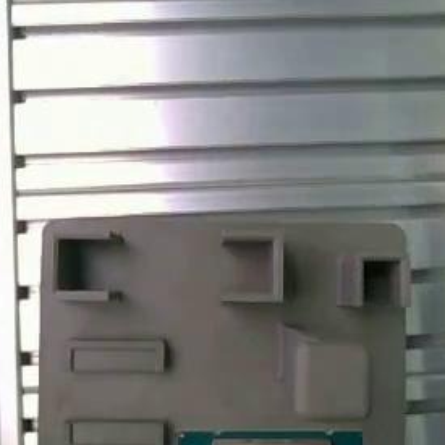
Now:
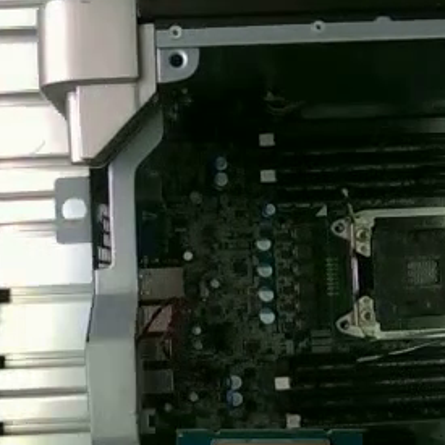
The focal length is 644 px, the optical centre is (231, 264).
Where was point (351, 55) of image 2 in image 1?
out of view
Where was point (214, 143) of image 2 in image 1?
out of view
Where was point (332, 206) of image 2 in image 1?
out of view
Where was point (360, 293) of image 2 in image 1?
out of view
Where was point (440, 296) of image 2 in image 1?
out of view
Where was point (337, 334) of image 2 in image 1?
out of view
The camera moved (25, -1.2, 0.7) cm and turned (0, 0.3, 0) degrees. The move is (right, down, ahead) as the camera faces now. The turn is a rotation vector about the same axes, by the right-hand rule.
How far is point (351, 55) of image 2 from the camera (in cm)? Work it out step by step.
Same point in image 1: out of view, so can't triangulate
Depth ≈ 24.5 cm
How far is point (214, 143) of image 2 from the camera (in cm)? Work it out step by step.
Same point in image 1: out of view, so can't triangulate
Depth ≈ 37.3 cm
